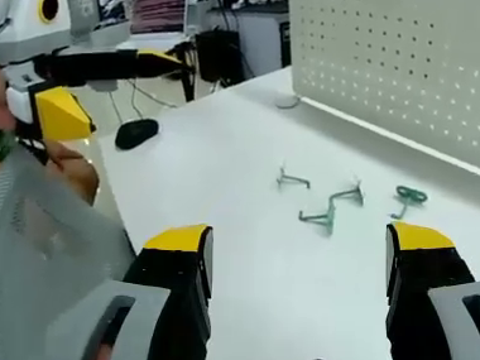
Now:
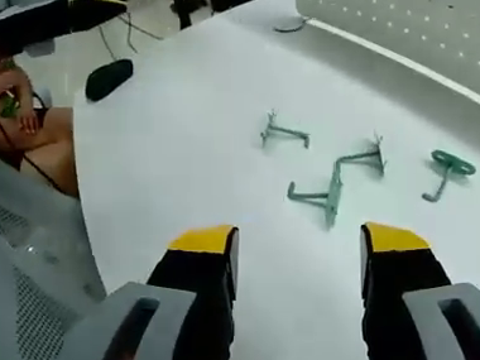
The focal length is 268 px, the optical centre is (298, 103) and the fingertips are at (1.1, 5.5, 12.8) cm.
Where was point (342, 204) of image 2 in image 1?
[335, 223]
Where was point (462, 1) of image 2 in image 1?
[433, 74]
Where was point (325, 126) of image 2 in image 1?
[320, 174]
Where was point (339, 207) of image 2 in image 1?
[334, 225]
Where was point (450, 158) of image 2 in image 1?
[409, 191]
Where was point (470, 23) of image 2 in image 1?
[439, 88]
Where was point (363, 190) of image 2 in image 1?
[349, 214]
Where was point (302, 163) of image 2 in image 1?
[306, 198]
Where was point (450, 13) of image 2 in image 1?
[418, 86]
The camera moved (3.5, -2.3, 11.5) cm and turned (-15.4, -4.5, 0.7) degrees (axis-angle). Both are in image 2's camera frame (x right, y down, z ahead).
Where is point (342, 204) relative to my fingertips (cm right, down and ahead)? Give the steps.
Match in image 1: (335, 223)
Lens distortion: too large to triangulate
Depth by eye ≈ 20.2 cm
Right of the camera ≈ 3.5 cm
Down from the camera ≈ 8.1 cm
Offset = (right, down, depth) - fingertips = (3.5, 8.1, 20.2) - (1.1, 5.5, 12.8) = (2.4, 2.6, 7.4) cm
If I closed now, would that point be between the fingertips? no
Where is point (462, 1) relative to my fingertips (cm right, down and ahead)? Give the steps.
Match in image 1: (433, 74)
Lens distortion: too large to triangulate
Depth by eye ≈ 23.1 cm
Right of the camera ≈ 17.5 cm
Down from the camera ≈ -10.8 cm
Offset = (right, down, depth) - fingertips = (17.5, -10.8, 23.1) - (1.1, 5.5, 12.8) = (16.4, -16.3, 10.3) cm
If I closed now, would that point be between the fingertips? no
